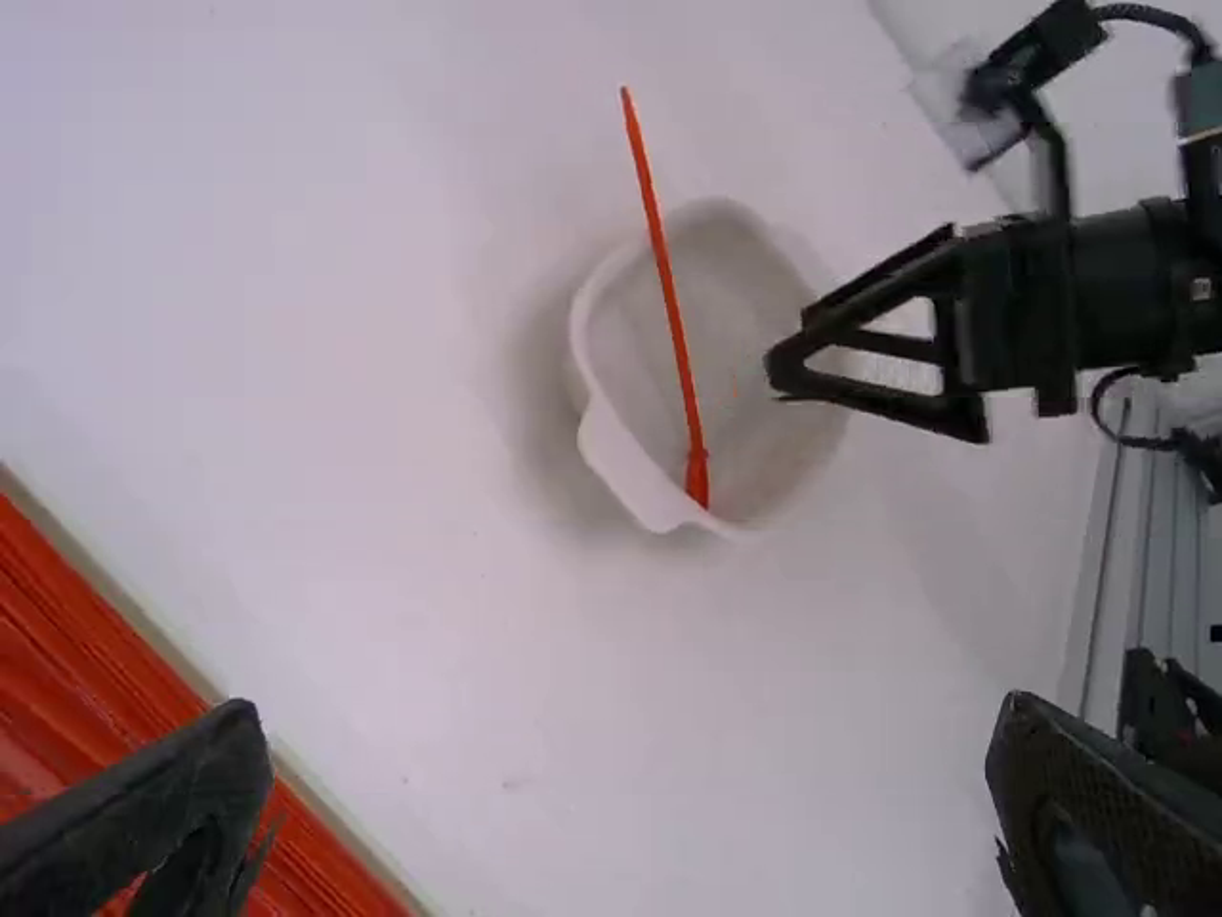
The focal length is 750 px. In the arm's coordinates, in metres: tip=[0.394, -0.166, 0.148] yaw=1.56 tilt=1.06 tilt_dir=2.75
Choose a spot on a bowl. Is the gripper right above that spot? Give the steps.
Bowl: at (608, 409)
Going straight down, the gripper lands at: (317, 806)
Gap right in the picture ≈ 0.078 m
Gap up in the picture ≈ 0.147 m
Picture right, in the arm's axes = (cos(yaw), sin(yaw)) = (cos(1.56), sin(1.56)) = (0.011, 1.000)
Picture up, in the arm's axes = (-sin(yaw), cos(yaw)) = (-1.000, 0.011)
Move = gap right × picture right + gap up × picture up = 0.078 × (0.011, 1.000) + 0.147 × (-1.000, 0.011) = (-0.146, 0.080) m
Goal = tip + move = (0.394, -0.166) + (-0.146, 0.080) = (0.248, -0.086) m
Length of the move = √((-0.146)² + 0.080²) = 0.166 m
Lined up (within 0.02 m)? 0.166 ≥ 0.02, so no
